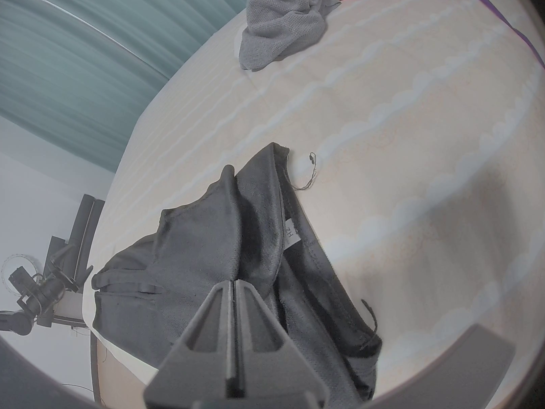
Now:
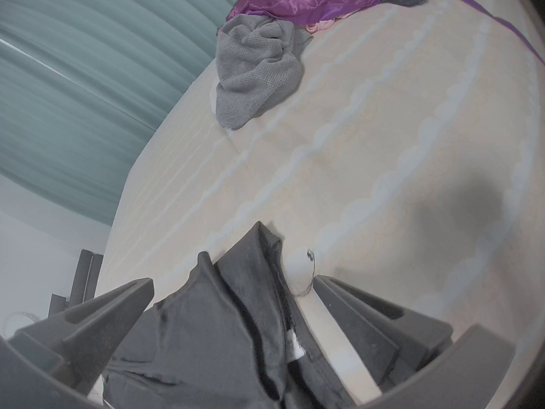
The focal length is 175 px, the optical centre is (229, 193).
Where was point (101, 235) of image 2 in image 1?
[105, 181]
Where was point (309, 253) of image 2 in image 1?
[311, 156]
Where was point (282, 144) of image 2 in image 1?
[298, 80]
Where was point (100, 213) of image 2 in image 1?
[105, 160]
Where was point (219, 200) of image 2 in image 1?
[234, 126]
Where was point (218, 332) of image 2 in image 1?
[220, 232]
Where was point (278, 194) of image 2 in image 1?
[289, 116]
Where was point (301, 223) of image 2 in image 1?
[306, 136]
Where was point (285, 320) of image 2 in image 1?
[285, 211]
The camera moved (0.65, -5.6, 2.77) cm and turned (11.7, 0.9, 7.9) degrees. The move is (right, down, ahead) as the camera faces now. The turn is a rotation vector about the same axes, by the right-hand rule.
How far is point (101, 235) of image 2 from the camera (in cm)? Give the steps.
Same point in image 1: (105, 181)
Lens distortion: too large to triangulate
Depth by eye ≈ 204.8 cm
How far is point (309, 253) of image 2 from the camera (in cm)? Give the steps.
Same point in image 1: (311, 156)
Lens distortion: too large to triangulate
Depth by eye ≈ 12.2 cm
